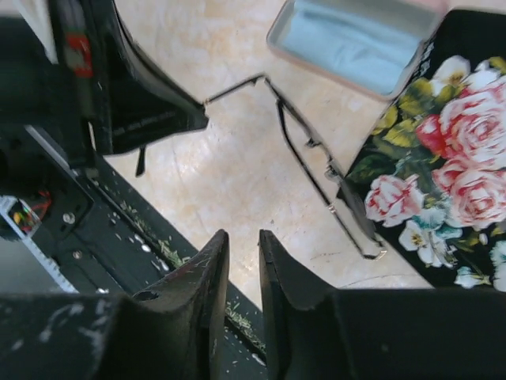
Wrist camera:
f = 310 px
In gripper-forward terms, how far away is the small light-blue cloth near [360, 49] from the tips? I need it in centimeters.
25.3
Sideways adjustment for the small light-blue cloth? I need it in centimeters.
right by 12.2
